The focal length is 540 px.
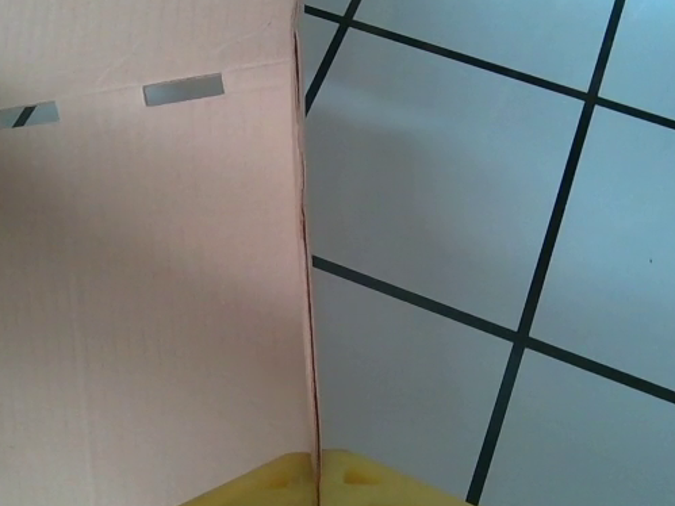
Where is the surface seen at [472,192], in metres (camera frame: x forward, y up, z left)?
(0.196, 0.021, -0.048)

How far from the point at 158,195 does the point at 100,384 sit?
1.91 inches

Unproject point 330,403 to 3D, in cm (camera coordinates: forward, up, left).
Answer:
(16.8, -4.8, 0.2)

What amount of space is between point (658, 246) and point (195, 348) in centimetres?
16.2

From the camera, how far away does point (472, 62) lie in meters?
0.216

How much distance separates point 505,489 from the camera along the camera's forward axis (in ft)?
0.529

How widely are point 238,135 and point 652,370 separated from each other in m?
0.151

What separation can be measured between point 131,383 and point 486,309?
4.53 inches

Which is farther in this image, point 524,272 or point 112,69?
point 524,272

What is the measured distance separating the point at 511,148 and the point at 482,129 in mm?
13

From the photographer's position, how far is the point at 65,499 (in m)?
0.127

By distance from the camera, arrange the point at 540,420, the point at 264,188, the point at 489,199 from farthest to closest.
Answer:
the point at 489,199
the point at 540,420
the point at 264,188

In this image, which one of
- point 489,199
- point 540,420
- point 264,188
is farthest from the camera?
point 489,199

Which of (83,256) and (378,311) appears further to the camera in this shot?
(378,311)

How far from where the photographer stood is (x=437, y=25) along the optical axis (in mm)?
222

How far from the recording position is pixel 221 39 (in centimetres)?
12.2

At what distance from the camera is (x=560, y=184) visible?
19.9 centimetres

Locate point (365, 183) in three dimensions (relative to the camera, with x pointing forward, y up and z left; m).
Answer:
(0.196, 0.025, -0.010)

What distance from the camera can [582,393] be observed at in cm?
17.2

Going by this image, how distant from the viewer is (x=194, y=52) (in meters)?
0.123

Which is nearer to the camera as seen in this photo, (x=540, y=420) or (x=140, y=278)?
(x=140, y=278)

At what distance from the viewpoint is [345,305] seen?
18.0 centimetres

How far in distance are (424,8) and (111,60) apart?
0.466 ft
